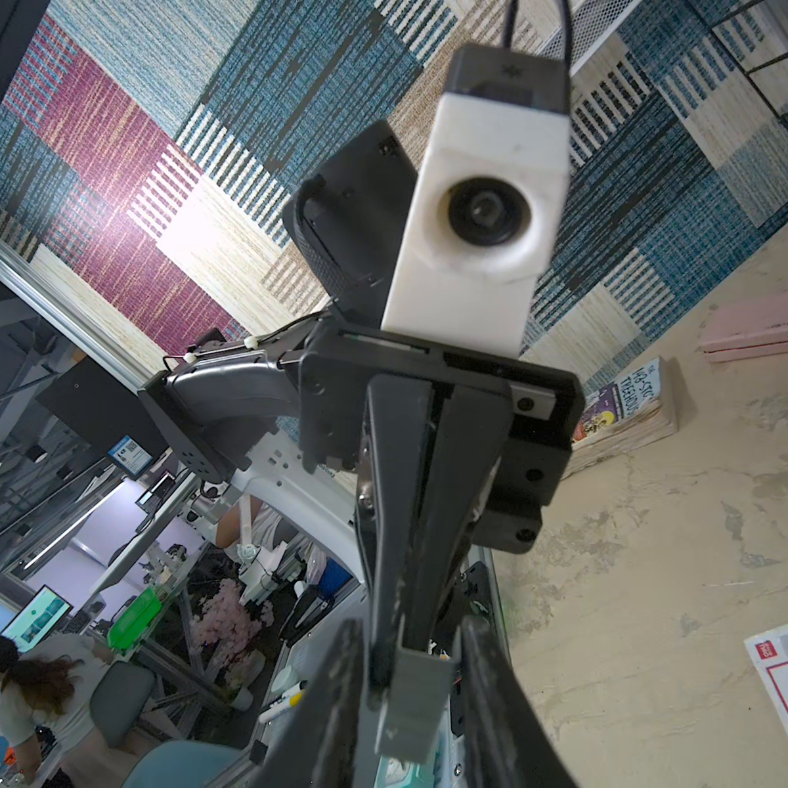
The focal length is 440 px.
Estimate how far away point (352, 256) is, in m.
0.208
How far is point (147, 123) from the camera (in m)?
0.660
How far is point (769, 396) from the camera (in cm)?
44.2
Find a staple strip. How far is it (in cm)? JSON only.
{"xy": [413, 710], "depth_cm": 9.6}
